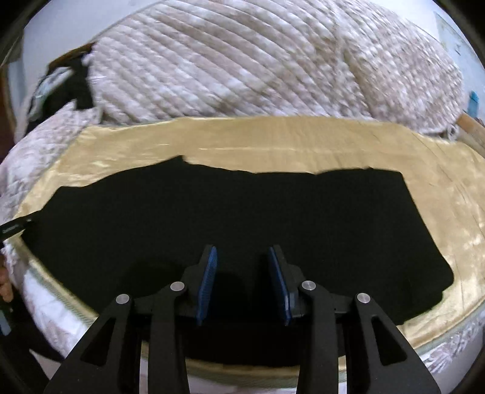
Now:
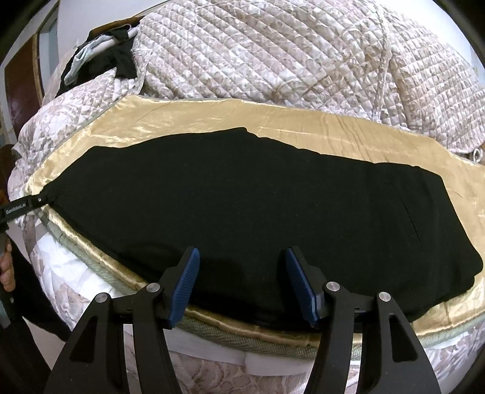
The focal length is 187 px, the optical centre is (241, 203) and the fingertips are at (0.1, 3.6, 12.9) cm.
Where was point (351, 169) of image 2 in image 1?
[289, 184]
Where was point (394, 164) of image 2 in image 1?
[341, 170]
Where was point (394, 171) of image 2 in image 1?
[341, 178]
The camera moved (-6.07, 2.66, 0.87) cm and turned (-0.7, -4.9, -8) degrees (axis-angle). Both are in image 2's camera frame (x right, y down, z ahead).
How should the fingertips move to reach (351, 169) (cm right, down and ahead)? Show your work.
Same point in image 1: (289, 184)
Lens distortion: too large to triangulate
Depth by eye ≈ 18.1 cm
Right of the camera ≈ 12.3 cm
Down from the camera ≈ -3.8 cm
Offset = (right, down, depth) − fingertips = (12.3, -3.8, 18.1) − (0.1, 3.6, 12.9) = (12.2, -7.4, 5.2) cm
Would the fingertips close on that exact spot? no
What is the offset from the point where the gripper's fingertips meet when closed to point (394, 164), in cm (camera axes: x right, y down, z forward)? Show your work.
Same point in image 1: (341, 170)
Lens distortion: too large to triangulate
Depth by eye ≈ 17.3 cm
Right of the camera ≈ 19.3 cm
Down from the camera ≈ -4.9 cm
Offset = (right, down, depth) − fingertips = (19.3, -4.9, 17.3) − (0.1, 3.6, 12.9) = (19.2, -8.5, 4.4) cm
Would the fingertips close on that exact spot? no
